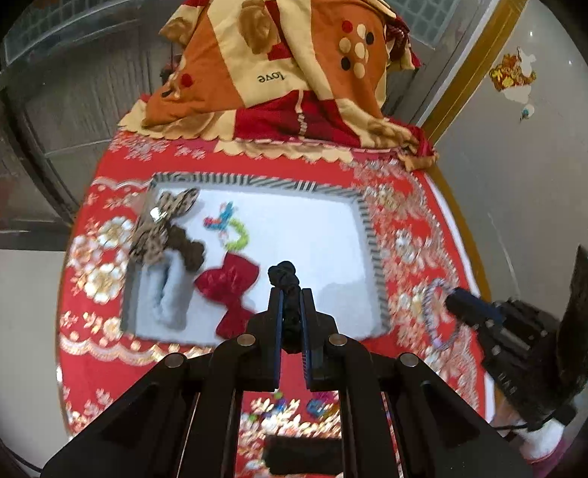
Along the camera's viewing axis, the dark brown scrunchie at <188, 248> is 26.4cm out.
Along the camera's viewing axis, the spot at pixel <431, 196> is 48.8cm out.
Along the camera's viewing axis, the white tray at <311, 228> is 35.0cm out.
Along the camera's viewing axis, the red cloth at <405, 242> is 39.3cm out.
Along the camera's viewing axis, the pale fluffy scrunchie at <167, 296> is 21.2cm out.
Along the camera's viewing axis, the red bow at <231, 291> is 25.9cm out.
